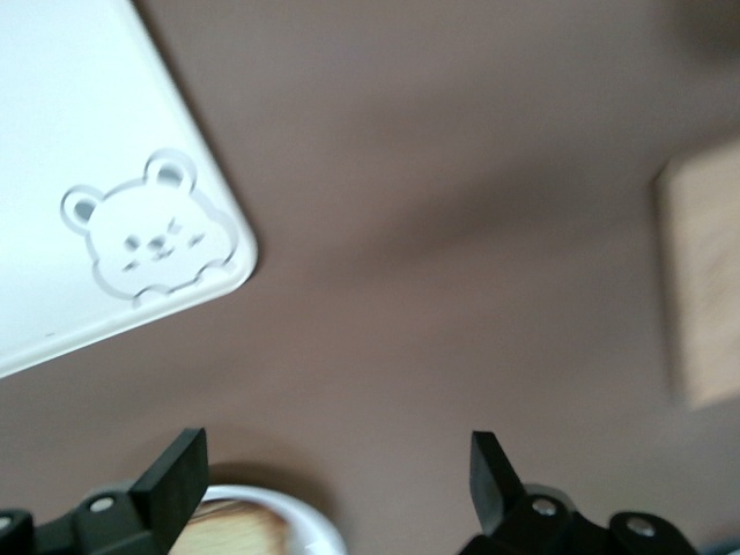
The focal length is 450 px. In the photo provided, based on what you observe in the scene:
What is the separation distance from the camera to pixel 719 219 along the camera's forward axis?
356mm

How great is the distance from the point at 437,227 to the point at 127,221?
238 mm

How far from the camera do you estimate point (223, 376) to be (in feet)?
1.306

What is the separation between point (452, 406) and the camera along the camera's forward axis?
0.425 metres

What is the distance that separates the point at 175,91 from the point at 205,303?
16.3cm

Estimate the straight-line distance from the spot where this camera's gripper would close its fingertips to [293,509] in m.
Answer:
0.299

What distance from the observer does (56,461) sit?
42.1 centimetres

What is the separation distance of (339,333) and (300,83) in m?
0.201

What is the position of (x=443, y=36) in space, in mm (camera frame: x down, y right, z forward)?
(-168, 49, 307)

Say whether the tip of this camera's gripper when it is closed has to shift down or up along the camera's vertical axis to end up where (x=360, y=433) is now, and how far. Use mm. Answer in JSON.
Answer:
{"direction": "down", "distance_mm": 88}

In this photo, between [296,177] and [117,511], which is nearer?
[117,511]

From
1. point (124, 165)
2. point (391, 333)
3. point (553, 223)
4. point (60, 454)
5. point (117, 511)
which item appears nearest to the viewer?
point (117, 511)

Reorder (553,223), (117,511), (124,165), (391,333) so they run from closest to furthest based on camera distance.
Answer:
1. (117,511)
2. (124,165)
3. (553,223)
4. (391,333)

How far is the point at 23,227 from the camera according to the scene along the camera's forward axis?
33.1 cm

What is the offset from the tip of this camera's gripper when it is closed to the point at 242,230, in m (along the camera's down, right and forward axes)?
(-0.097, -0.090, 0.180)

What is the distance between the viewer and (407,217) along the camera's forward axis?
354 millimetres

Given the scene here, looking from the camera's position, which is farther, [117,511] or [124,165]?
[124,165]

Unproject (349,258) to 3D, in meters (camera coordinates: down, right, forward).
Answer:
(-0.017, -0.019, 0.364)

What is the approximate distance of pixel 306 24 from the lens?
29.9 cm

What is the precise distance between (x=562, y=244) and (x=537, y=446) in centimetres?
21.5

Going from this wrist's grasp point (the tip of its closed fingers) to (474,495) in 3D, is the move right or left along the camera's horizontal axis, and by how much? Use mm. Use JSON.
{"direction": "right", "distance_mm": 43}

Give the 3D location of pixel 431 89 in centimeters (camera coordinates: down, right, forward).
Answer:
(-13.6, 4.2, 32.0)

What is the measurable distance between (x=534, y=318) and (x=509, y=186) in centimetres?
12.2

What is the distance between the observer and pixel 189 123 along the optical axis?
1.028ft

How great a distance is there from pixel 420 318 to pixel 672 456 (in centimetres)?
32.4

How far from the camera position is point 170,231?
0.341m

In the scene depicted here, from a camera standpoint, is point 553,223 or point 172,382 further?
point 172,382
